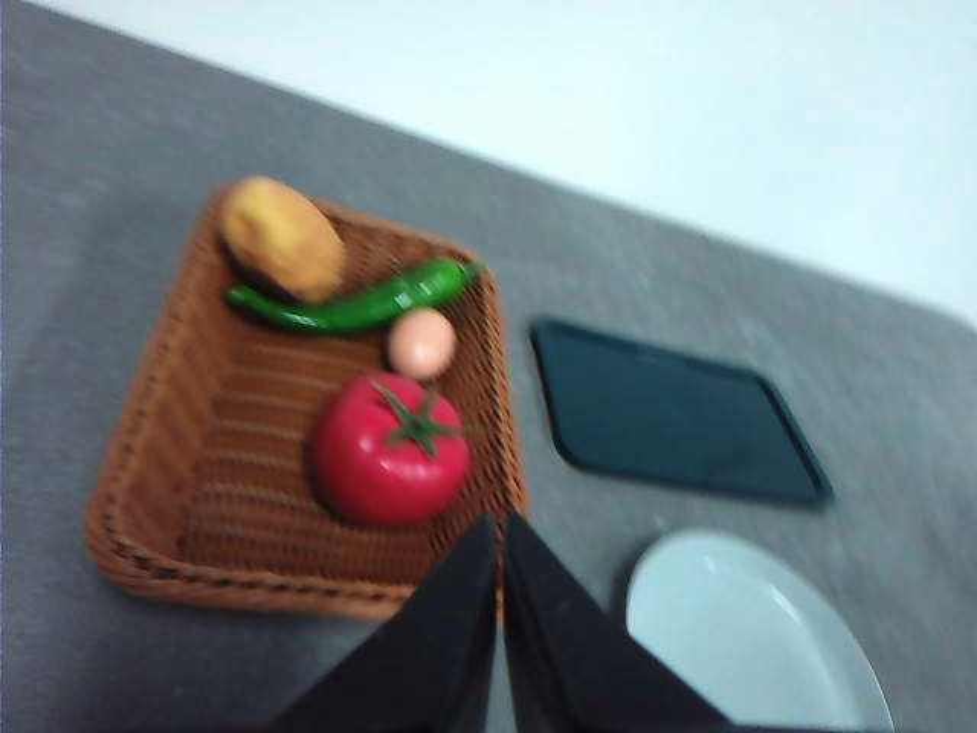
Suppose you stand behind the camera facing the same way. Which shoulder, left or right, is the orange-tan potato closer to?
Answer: Left
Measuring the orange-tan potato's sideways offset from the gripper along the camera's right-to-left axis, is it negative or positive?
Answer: Positive
